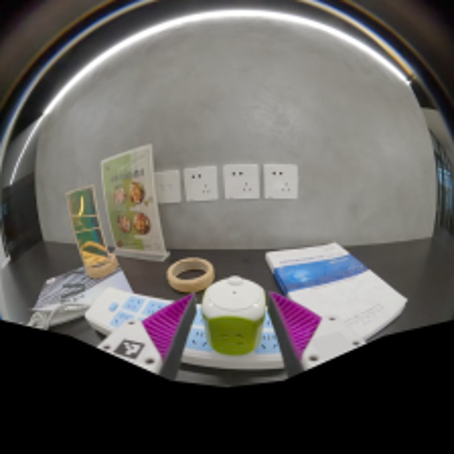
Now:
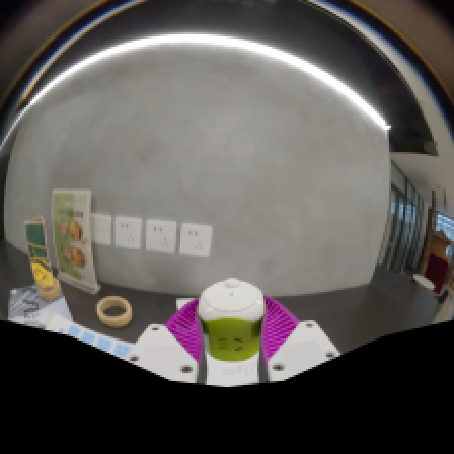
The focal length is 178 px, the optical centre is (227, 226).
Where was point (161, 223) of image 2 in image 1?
[240, 167]
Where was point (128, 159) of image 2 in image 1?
[190, 108]
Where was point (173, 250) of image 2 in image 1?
[257, 195]
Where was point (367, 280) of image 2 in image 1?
[430, 233]
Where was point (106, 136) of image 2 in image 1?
[158, 95]
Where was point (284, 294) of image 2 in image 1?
[370, 242]
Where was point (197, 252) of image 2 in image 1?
[284, 194]
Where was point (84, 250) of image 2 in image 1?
[147, 212]
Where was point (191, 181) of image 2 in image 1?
[266, 119]
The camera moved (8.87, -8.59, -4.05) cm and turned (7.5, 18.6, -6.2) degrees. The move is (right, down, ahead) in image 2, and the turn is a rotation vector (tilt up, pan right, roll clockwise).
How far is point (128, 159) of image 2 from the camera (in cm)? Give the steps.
Same point in image 1: (190, 108)
Lens distortion: too large to triangulate
Estimated depth ≈ 41.8 cm
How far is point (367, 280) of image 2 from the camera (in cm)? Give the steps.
Same point in image 1: (430, 233)
Lens distortion: too large to triangulate
Estimated depth ≈ 70.1 cm
